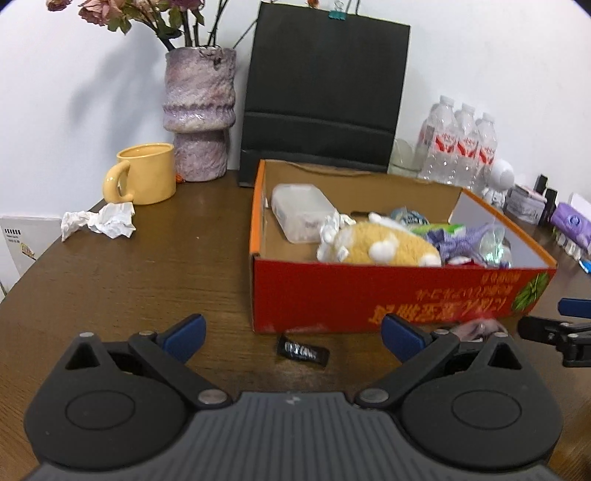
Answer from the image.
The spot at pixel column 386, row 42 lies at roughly 338 mm from the camera.
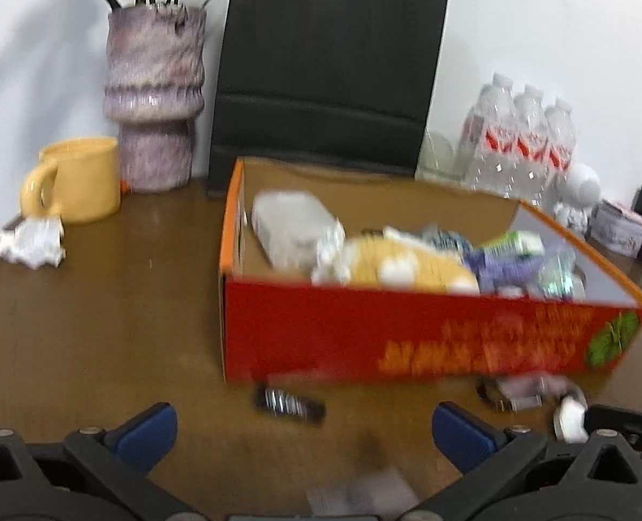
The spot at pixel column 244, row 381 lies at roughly 220 mm from the camera.
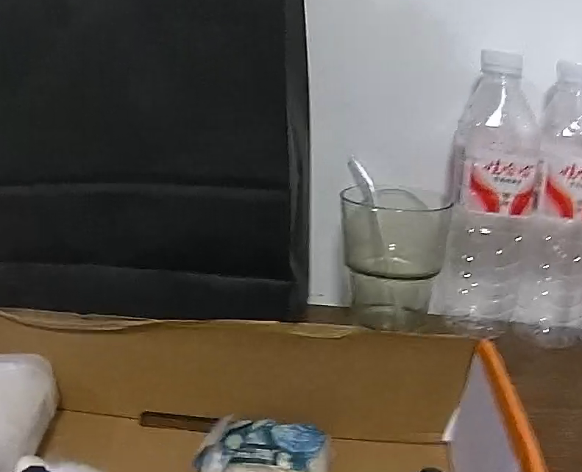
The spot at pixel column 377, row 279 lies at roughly 407 mm from the camera.
